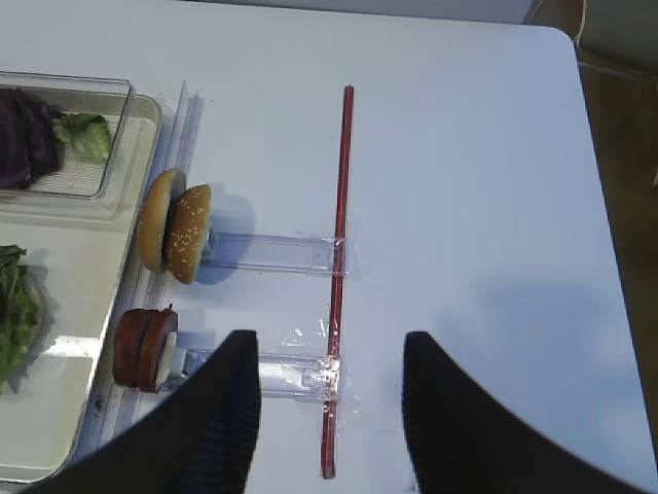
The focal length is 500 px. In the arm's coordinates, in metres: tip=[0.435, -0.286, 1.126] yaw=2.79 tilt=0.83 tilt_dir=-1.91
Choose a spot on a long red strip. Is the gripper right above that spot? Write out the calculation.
Long red strip: at (327, 453)
Spot straight below the gripper: (330, 445)
Gap right in the image ≈ -0.002 m
Gap up in the image ≈ -0.006 m
Image right, in the arm's axes = (cos(yaw), sin(yaw)) = (cos(2.79), sin(2.79)) = (-0.939, 0.344)
Image up, in the arm's axes = (-sin(yaw), cos(yaw)) = (-0.344, -0.939)
Move = gap right × image right + gap up × image up = -0.002 × (-0.939, 0.344) + (-0.006) × (-0.344, -0.939) = (0.004, 0.005) m
New position = tip + move = (0.435, -0.286) + (0.004, 0.005) = (0.439, -0.281) m
Distance to move = √(0.004² + 0.005²) = 0.006 m
Lined up (within 0.02 m)? 0.006 < 0.02, so yes
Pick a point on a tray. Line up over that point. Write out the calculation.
Tray: at (74, 237)
Spot straight below the gripper: (330, 445)
Gap right in the image ≈ -0.243 m
Gap up in the image ≈ 0.179 m
Image right, in the arm's axes = (cos(yaw), sin(yaw)) = (cos(2.79), sin(2.79)) = (-0.939, 0.344)
Image up, in the arm's axes = (-sin(yaw), cos(yaw)) = (-0.344, -0.939)
Move = gap right × image right + gap up × image up = -0.243 × (-0.939, 0.344) + 0.179 × (-0.344, -0.939) = (0.167, -0.252) m
New position = tip + move = (0.435, -0.286) + (0.167, -0.252) = (0.602, -0.538) m
Distance to move = √(0.167² + (-0.252)²) = 0.302 m
Lined up before moving (within 0.02 m)? 0.302 ≥ 0.02, so no
